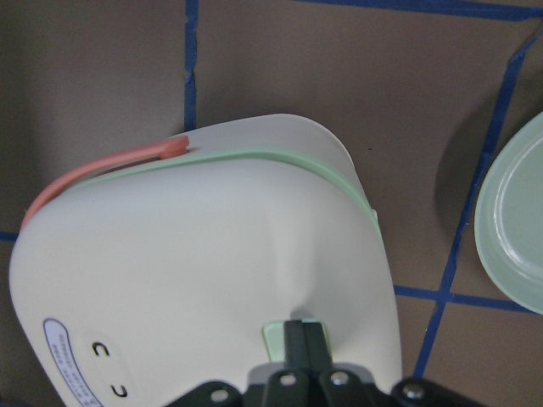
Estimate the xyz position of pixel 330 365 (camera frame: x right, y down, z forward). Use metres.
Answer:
(0.017, 0.052, 0.125)

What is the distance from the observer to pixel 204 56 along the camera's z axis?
311 mm

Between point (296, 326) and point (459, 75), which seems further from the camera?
point (459, 75)

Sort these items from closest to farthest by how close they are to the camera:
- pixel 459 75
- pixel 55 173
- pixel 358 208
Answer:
pixel 358 208
pixel 459 75
pixel 55 173

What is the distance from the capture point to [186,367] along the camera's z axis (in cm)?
18.4

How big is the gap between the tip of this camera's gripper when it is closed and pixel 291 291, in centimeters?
2.4

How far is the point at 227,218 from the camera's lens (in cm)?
15.7

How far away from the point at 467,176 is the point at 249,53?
203 millimetres

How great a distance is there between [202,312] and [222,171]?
0.062 m

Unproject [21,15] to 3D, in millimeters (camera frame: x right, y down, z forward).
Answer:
(-207, -150, 315)

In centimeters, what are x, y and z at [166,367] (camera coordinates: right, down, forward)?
(-5.2, 7.9, 18.6)

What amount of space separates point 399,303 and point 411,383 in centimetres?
28.4

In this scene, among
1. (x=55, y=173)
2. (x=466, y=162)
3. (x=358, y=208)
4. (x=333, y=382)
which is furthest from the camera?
(x=55, y=173)

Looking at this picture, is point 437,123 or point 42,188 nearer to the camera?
point 437,123

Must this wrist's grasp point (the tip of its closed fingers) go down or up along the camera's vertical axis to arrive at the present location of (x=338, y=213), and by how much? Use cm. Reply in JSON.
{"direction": "up", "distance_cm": 5.5}

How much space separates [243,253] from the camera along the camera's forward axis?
15.8cm

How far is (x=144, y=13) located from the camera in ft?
0.996

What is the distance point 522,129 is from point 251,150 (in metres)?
0.222

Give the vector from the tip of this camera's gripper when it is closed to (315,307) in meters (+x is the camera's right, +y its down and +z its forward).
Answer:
(0.005, -0.016, 0.002)

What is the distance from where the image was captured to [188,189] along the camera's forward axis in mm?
162

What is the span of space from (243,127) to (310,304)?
0.126 metres

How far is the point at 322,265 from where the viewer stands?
160 millimetres

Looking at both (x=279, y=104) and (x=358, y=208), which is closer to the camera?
(x=358, y=208)

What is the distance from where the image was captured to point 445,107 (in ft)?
0.999

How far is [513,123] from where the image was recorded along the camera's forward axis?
303 mm

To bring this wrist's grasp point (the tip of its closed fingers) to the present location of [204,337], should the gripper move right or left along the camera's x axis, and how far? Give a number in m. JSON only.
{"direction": "left", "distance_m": 0.043}

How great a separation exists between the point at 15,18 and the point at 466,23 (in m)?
0.351
